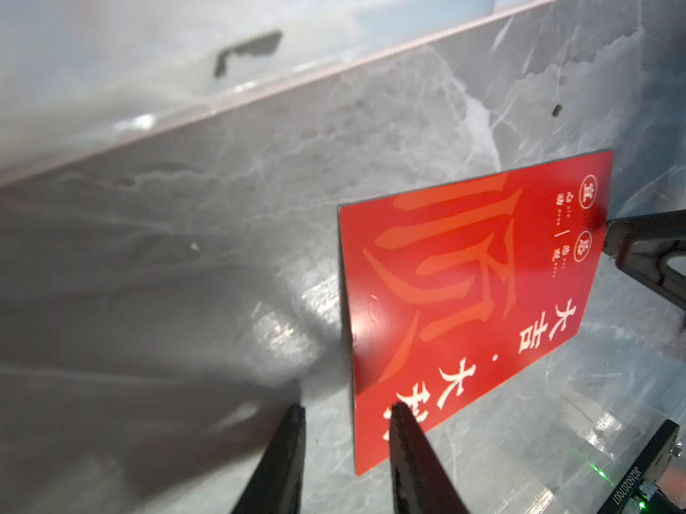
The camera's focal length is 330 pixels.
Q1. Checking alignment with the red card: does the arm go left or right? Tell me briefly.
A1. I'd say right.

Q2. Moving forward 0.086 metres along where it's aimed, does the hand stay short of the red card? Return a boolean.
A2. false

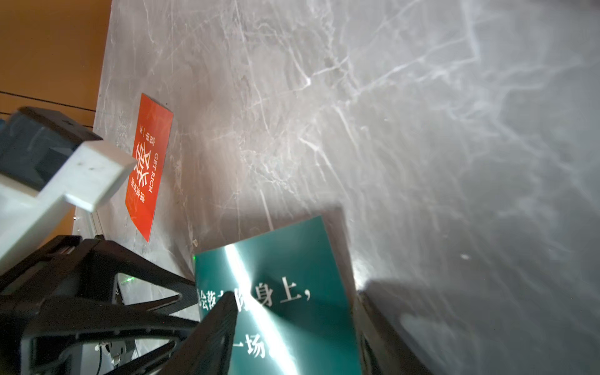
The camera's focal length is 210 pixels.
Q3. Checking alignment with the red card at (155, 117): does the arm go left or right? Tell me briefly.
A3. I'd say left.

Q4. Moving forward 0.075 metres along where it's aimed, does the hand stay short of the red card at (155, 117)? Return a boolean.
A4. true

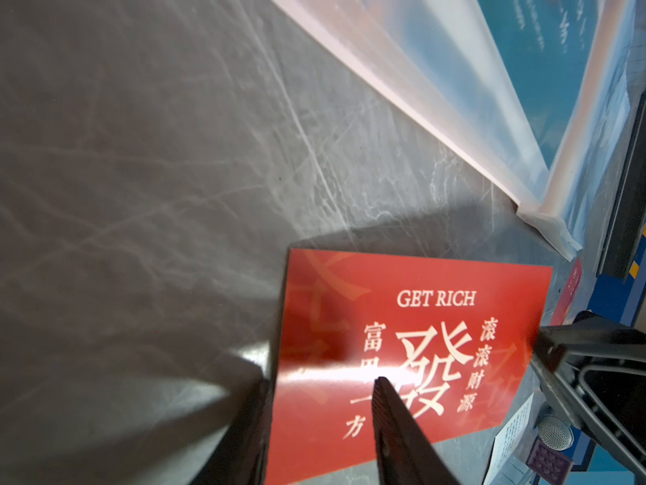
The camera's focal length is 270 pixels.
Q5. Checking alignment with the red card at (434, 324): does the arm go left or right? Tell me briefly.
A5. I'd say right.

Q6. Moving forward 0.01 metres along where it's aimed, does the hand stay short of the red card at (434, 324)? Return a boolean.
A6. true

